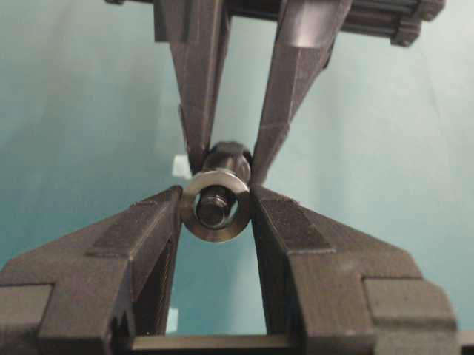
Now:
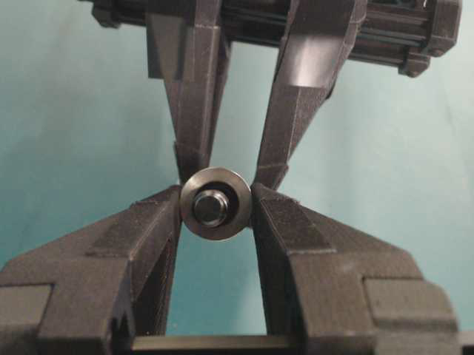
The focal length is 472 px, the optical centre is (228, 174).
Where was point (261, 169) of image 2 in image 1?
[263, 130]
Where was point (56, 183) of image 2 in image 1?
[59, 166]
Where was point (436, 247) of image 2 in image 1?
[430, 233]
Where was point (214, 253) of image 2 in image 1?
hidden
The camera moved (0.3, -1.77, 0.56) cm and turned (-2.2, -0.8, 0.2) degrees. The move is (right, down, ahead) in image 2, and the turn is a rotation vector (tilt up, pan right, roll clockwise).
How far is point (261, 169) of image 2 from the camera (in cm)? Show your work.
In image 1: (263, 130)
Lens distortion: small
With the camera's turn undone = (263, 130) rotated by (2.2, 0.8, -0.2) degrees = (270, 111)
Disparity in y = 111 − 169 = -58 px
Pixels from centre = 111 − 174 = -63 px
Depth = (focal length × move down − pixels from centre × move ahead) / disparity = (472 × (-1.77) − (-63) × 0.56) / (-58) = (-835.44 − (-35.28)) / (-58) = -800.16 / (-58) = 13.8 cm
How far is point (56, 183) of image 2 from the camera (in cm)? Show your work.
In image 1: (59, 166)
Lens distortion: small
With the camera's turn undone = (59, 166) rotated by (2.2, 0.8, -0.2) degrees = (66, 149)
Disparity in y = 149 − 183 = -34 px
Pixels from centre = 149 − 174 = -25 px
Depth = (focal length × move down − pixels from centre × move ahead) / disparity = (472 × (-1.77) − (-25) × 0.56) / (-34) = (-835.44 − (-14)) / (-34) = -821.44 / (-34) = 24.2 cm
